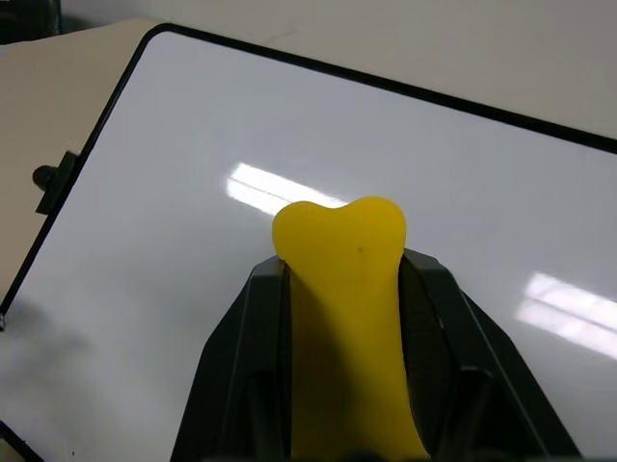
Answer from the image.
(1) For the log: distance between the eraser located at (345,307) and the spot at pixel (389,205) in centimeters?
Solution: 2.6 centimetres
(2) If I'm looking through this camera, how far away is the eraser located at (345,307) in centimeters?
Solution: 8.7 centimetres
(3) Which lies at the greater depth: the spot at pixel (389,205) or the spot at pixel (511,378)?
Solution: the spot at pixel (389,205)
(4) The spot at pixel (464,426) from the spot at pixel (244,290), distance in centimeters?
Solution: 4.8 centimetres
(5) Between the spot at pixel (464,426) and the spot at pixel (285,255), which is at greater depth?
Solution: the spot at pixel (285,255)
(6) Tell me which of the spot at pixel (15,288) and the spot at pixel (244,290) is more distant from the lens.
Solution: the spot at pixel (15,288)
